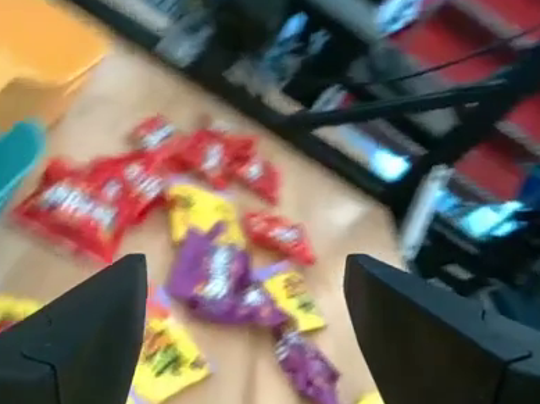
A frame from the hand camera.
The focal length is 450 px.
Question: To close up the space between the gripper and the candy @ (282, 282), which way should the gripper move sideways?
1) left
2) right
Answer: 2

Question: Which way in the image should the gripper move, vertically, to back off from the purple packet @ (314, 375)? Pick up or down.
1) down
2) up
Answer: 2

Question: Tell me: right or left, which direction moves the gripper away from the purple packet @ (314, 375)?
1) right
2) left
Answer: 2

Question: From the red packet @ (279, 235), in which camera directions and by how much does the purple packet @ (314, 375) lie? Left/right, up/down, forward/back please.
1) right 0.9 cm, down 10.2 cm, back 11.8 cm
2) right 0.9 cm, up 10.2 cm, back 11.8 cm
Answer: 1

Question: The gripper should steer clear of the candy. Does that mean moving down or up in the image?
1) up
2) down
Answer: 1

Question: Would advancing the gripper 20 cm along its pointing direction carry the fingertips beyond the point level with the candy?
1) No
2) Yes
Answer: 1

